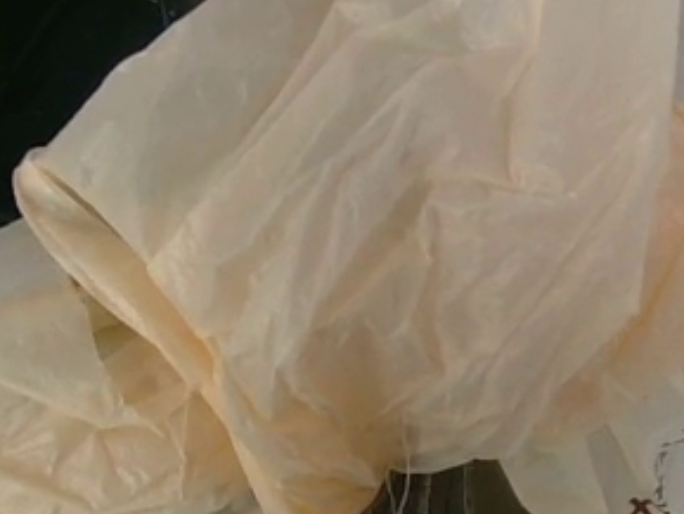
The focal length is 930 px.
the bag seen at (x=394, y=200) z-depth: 126mm
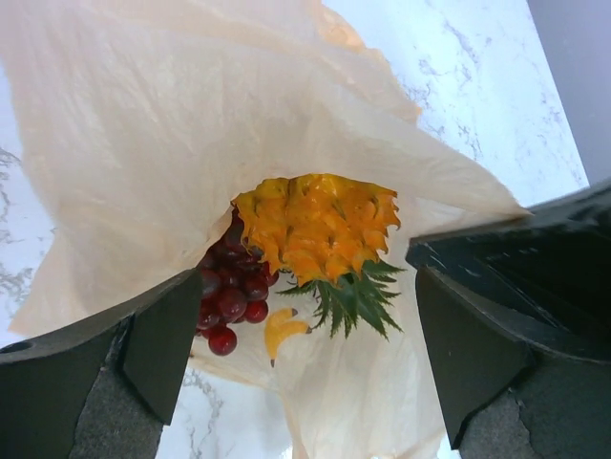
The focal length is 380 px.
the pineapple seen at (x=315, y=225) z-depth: 202mm
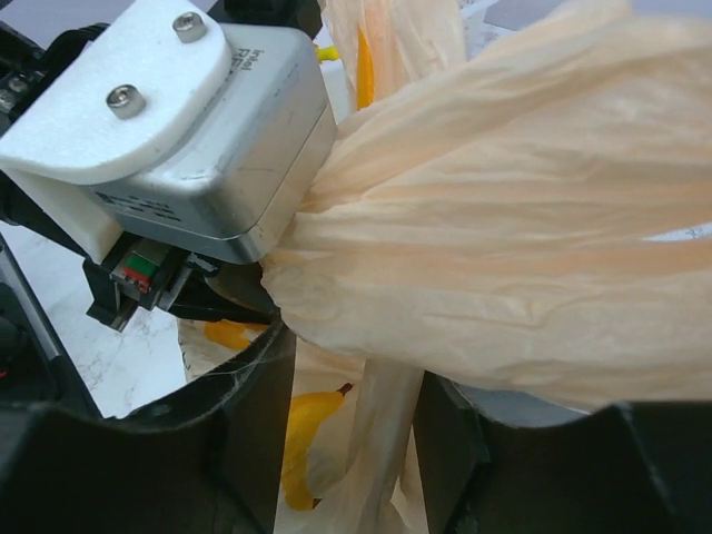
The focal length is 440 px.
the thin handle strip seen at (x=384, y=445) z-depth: 126mm
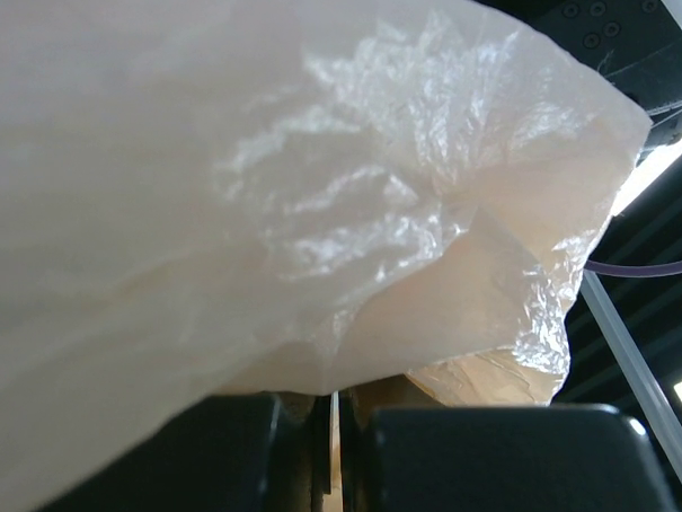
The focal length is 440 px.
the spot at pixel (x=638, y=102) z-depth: 163mm
